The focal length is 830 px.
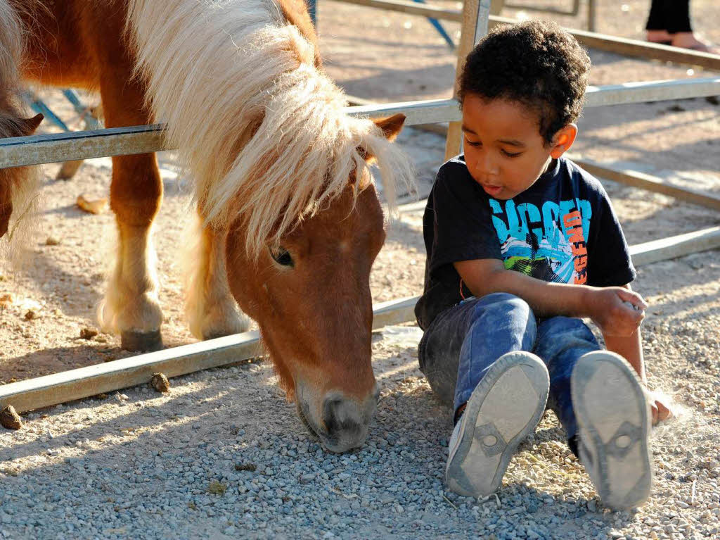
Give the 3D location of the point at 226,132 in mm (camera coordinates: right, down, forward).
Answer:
(-361, -370, 2244)

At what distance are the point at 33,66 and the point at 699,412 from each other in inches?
102

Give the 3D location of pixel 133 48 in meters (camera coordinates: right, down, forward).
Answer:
(-0.72, -0.70, 2.64)

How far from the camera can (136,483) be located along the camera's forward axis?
2.17 m

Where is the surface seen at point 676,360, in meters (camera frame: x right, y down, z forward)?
(1.16, 0.33, 3.04)

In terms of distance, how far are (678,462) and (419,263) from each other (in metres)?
1.98

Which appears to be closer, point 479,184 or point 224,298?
point 479,184

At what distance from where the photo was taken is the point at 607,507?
205cm

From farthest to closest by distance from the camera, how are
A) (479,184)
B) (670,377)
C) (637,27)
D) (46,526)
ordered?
(637,27) > (670,377) > (479,184) > (46,526)

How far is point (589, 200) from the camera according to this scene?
8.14 feet

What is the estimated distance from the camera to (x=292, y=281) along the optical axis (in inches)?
85.0

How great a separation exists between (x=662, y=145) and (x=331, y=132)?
15.7ft

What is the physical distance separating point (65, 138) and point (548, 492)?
162 cm

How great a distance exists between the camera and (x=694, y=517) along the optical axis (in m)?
2.08

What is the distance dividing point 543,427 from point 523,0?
11.5m

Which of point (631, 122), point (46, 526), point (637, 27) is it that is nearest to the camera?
point (46, 526)

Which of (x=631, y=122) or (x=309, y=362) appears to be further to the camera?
(x=631, y=122)

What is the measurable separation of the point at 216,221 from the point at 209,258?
1.03 meters

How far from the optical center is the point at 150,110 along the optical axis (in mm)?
2674

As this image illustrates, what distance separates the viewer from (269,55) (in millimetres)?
2283

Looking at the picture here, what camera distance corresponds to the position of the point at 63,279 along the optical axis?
12.3ft

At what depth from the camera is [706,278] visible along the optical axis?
3.90m
